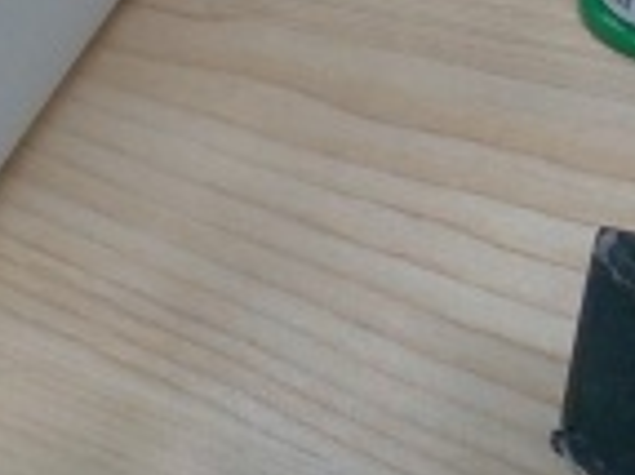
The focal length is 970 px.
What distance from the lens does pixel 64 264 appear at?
161 millimetres

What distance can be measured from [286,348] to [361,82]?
0.206 ft

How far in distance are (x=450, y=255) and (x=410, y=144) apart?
0.086 feet

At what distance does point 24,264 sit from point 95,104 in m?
0.04

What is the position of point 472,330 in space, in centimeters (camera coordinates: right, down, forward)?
(2.2, 1.4, 15.0)

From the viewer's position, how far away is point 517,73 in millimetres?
188

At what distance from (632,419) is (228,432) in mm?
63

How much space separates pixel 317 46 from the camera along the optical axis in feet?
0.65

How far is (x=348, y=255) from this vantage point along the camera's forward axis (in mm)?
160

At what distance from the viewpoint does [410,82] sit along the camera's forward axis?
7.39 inches

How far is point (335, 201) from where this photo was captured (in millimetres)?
168

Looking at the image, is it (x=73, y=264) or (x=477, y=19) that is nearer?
(x=73, y=264)

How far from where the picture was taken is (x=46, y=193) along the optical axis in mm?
172

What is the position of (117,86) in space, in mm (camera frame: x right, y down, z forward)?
(-41, -31, 192)

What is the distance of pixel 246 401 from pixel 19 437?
0.03 metres

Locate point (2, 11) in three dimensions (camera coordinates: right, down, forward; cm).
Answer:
(-5.4, -3.9, 15.8)

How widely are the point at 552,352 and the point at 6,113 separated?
0.10 metres

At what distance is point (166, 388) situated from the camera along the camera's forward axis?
0.14 metres

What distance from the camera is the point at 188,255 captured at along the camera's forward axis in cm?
16.1
